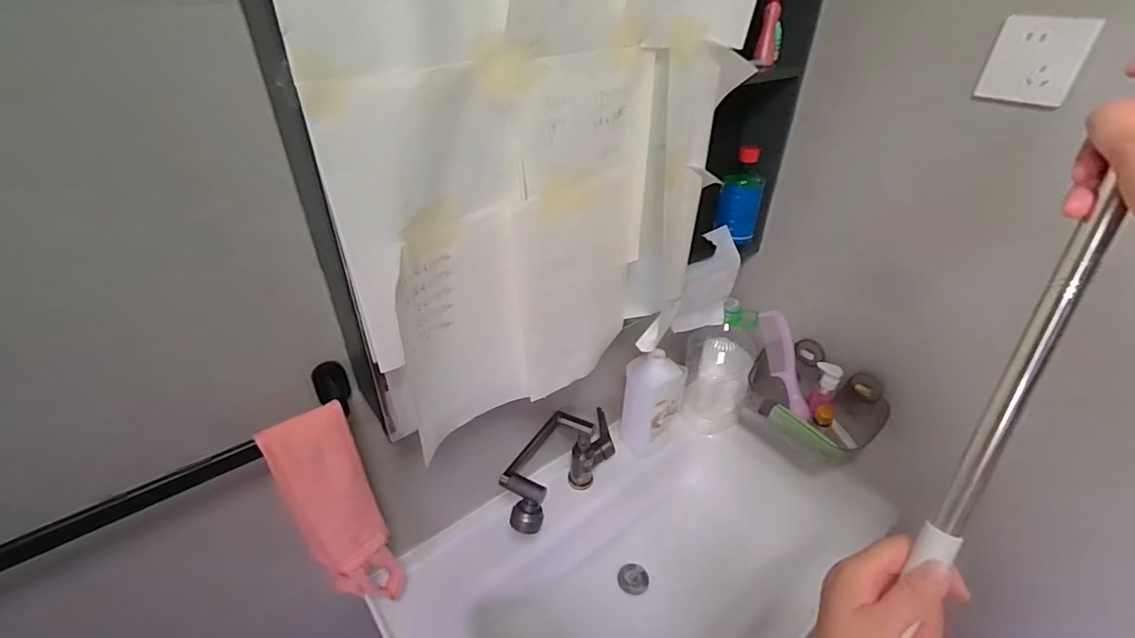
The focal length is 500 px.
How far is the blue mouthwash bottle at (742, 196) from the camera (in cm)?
85.5
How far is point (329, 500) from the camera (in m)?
0.584
